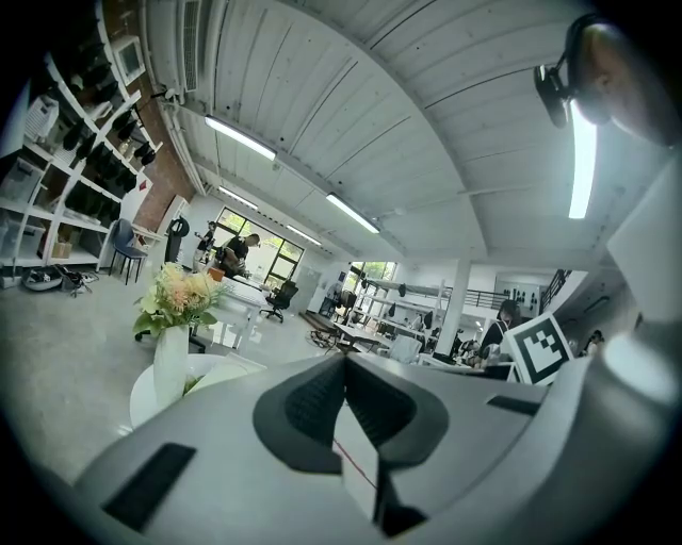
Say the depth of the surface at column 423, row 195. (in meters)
2.15 meters
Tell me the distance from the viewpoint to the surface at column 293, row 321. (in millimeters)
4400 millimeters
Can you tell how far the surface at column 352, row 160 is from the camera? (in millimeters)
2034 millimeters
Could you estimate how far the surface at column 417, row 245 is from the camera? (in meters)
3.62 meters
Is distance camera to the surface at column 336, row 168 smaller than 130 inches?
yes
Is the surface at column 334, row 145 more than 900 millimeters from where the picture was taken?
yes
